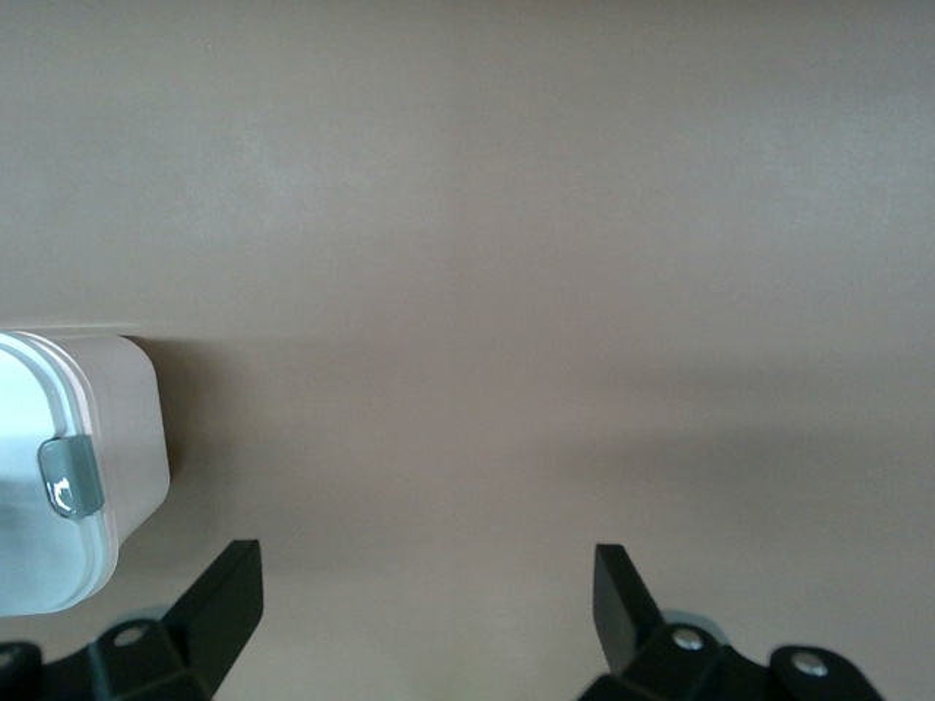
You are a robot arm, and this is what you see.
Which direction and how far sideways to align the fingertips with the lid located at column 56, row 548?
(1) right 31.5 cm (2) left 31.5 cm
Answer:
(2)
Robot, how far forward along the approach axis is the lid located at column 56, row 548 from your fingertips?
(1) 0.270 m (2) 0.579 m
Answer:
(1)
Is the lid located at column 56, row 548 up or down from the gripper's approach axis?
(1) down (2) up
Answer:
(1)
